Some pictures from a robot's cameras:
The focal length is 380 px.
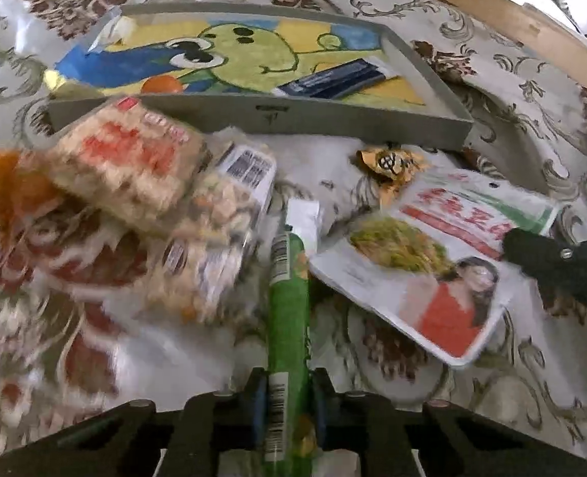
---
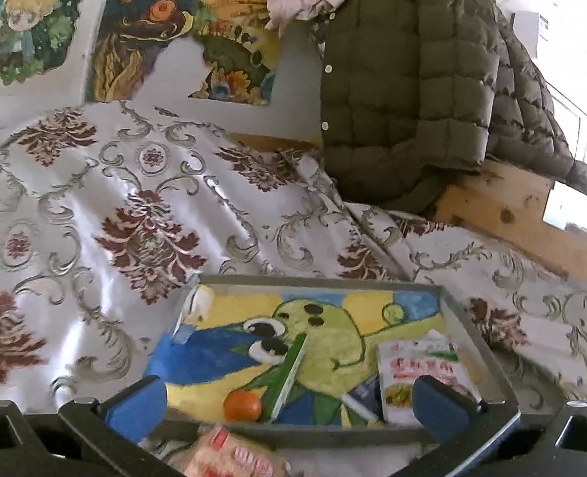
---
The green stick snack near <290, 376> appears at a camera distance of 35.9 cm.
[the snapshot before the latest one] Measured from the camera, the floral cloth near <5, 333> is 13.4 cm away.
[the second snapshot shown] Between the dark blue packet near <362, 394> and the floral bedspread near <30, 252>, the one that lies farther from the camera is the floral bedspread.
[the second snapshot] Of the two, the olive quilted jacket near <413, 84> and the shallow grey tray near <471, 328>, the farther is the olive quilted jacket.
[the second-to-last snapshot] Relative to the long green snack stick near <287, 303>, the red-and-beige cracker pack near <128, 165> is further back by 2.6 cm.
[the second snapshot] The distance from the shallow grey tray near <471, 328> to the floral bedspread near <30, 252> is 58.4 cm.
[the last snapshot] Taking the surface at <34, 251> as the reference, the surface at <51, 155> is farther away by 12.7 cm.
